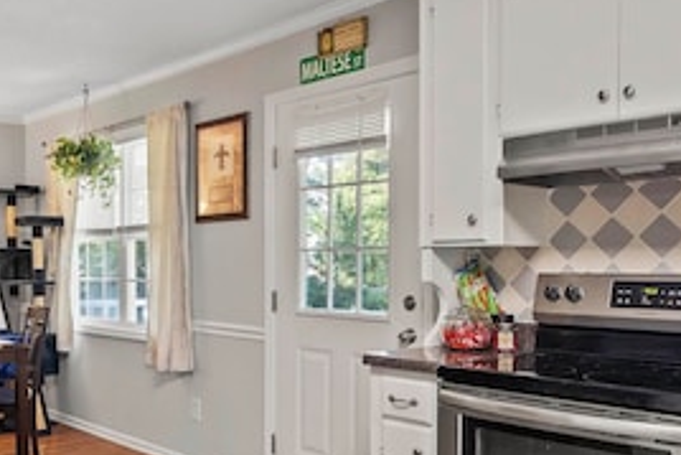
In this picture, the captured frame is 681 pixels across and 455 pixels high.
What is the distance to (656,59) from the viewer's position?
256 cm

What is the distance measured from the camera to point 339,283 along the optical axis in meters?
3.87

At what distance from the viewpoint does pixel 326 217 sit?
12.9ft

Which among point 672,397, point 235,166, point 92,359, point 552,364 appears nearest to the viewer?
point 672,397

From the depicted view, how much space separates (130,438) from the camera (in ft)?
16.5

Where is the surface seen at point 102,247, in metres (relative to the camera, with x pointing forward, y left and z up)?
(5.44, 1.64, -0.14)

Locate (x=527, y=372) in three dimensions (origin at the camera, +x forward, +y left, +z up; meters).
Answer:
(2.38, -0.51, -0.41)

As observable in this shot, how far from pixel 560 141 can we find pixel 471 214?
0.36 m

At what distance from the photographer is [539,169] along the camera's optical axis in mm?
2725

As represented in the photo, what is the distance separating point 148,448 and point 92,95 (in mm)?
2405

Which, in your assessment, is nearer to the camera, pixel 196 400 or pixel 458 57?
pixel 458 57

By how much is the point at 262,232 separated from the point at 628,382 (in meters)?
2.31

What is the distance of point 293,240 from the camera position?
408cm

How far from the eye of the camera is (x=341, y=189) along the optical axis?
3865mm

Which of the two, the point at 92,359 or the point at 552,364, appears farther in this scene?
the point at 92,359

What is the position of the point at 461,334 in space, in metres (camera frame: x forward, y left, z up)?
(2.94, -0.41, -0.38)

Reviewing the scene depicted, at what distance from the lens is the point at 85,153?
16.3 feet

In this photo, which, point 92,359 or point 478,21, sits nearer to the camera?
point 478,21

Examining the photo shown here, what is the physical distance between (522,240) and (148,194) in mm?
2592

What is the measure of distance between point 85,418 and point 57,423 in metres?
0.34

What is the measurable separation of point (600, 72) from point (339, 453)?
79.9 inches

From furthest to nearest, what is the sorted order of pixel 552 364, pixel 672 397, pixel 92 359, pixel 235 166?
1. pixel 92 359
2. pixel 235 166
3. pixel 552 364
4. pixel 672 397

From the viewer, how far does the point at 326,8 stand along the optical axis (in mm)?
3913
